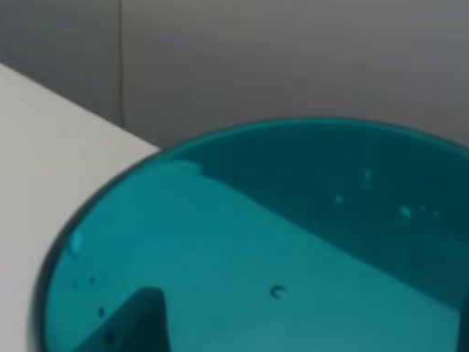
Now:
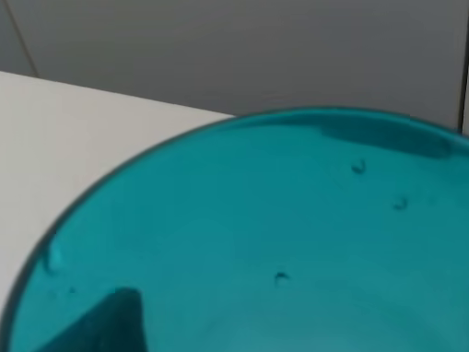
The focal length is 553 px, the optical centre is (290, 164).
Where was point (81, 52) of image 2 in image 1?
[170, 113]
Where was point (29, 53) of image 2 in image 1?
[123, 100]
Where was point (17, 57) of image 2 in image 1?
[111, 99]
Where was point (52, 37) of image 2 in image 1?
[149, 93]
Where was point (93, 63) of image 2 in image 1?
[176, 124]
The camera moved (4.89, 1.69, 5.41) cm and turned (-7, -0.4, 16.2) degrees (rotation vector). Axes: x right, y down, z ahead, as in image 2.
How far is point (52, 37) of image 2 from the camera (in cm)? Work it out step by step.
In image 1: (149, 93)
Lens distortion: small
Without the rotation = (149, 93) rotated by (7, 0.4, -16.2) degrees = (126, 67)
Shift in x = 126 - 52 = 74 px
Pixels from centre = 126 - 290 = -164 px
Depth = (focal length × move right - pixels from centre × move ahead) / shift = (553 × 4.89 - (-164) × 5.41) / 74 = (2704.17 - (-887.24)) / 74 = 3591.41 / 74 = 48.5 cm
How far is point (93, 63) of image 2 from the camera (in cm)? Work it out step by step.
In image 1: (176, 124)
Lens distortion: small
Without the rotation = (176, 124) rotated by (7, 0.4, -16.2) degrees = (162, 90)
Shift in x = 162 - 93 = 69 px
Pixels from centre = 162 - 290 = -128 px
Depth = (focal length × move right - pixels from centre × move ahead) / shift = (553 × 4.89 - (-128) × 5.41) / 69 = (2704.17 - (-692.48)) / 69 = 3396.65 / 69 = 49.2 cm
